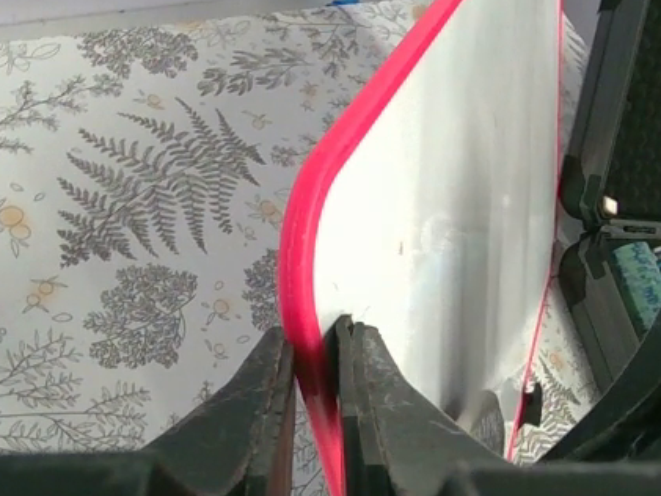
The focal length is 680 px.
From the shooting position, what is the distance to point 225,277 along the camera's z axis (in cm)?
40.2

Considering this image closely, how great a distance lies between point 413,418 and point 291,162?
39.0 cm

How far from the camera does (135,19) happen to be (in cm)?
45.5

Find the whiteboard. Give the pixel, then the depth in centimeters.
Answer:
[435, 156], 19.7 centimeters

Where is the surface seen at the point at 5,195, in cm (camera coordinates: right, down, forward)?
(-17.1, -2.8, 35.5)

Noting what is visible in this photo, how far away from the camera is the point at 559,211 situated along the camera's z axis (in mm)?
565

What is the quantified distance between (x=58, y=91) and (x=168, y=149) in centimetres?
7.1

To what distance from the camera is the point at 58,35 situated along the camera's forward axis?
1.372 feet

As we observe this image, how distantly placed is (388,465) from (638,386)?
0.578ft

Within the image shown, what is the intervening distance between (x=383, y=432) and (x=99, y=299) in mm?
299

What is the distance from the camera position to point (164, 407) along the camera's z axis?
34.9cm

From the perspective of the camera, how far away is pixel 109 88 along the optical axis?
41.9 cm

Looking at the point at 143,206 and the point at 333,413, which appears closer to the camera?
the point at 333,413

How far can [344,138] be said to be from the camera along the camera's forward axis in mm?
140

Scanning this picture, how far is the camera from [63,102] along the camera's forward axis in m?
0.40

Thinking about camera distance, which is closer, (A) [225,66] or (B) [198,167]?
(B) [198,167]

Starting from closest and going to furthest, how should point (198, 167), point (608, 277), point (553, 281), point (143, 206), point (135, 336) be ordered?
point (135, 336)
point (143, 206)
point (198, 167)
point (608, 277)
point (553, 281)

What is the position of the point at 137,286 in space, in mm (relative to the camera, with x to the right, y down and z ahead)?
(-106, 21, 371)
